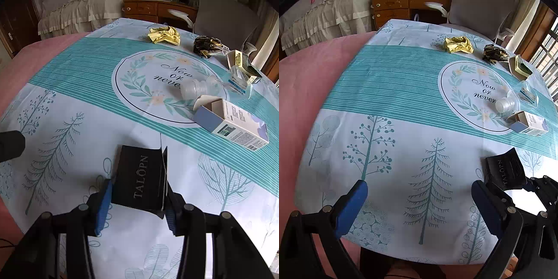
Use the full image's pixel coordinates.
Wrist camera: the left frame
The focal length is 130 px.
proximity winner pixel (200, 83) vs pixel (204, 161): Pixel (204, 161)
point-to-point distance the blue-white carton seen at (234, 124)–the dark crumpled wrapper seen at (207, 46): 7.7 inches
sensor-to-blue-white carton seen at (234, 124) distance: 4.6 inches
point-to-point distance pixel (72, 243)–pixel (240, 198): 6.9 inches
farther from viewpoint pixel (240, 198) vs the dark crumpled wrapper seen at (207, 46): The dark crumpled wrapper seen at (207, 46)
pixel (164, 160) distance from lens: 4.6 inches
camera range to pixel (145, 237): 4.0 inches
